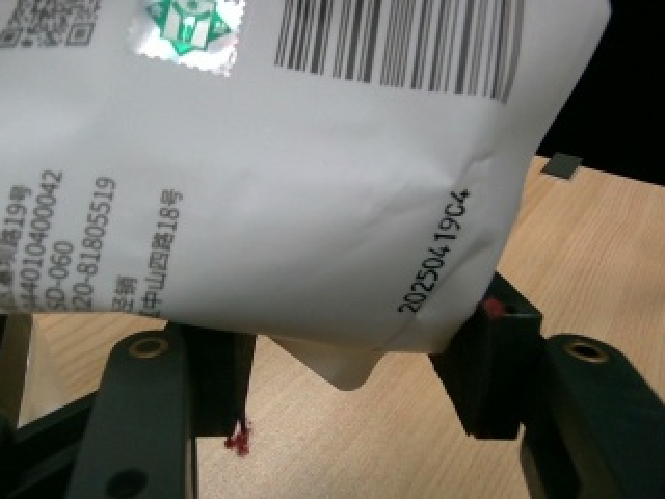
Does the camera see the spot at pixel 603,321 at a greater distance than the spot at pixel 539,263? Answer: no
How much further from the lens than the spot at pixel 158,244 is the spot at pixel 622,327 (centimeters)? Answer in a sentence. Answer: Relative to the camera, the spot at pixel 622,327 is deeper than the spot at pixel 158,244 by 16 cm.
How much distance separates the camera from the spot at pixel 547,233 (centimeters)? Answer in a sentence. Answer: In this image, the depth of the spot at pixel 547,233 is roughly 29 cm.
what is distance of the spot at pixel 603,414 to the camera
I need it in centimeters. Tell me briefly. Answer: The depth of the spot at pixel 603,414 is 6 cm.
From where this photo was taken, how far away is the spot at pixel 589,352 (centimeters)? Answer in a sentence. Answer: From where the picture was taken, the spot at pixel 589,352 is about 7 cm away.
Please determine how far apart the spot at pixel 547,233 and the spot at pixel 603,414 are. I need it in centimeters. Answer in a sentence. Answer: The actual distance between the spot at pixel 547,233 and the spot at pixel 603,414 is close to 25 cm.
